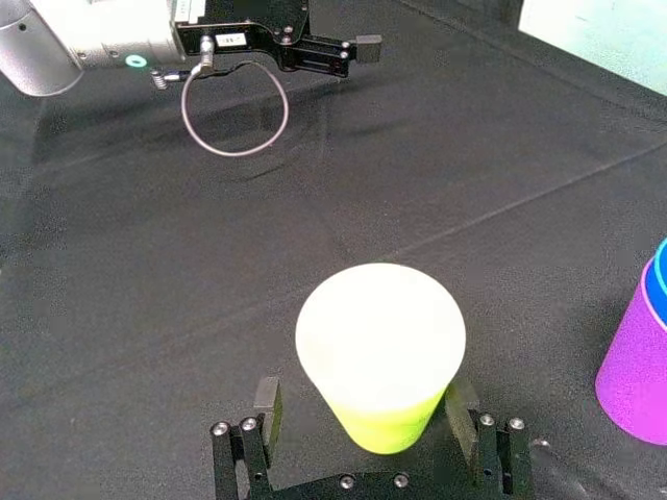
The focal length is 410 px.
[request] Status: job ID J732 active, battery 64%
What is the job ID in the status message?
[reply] The job ID is J732.
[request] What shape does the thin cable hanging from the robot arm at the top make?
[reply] The cable makes a rounded loop.
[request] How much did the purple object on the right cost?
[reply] Can't tell from the photo.
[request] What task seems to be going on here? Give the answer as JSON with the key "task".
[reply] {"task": "picking up a cup, possibly to stack it with others"}
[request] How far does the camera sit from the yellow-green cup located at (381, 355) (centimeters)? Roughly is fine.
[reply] Roughly 15 centimeters.
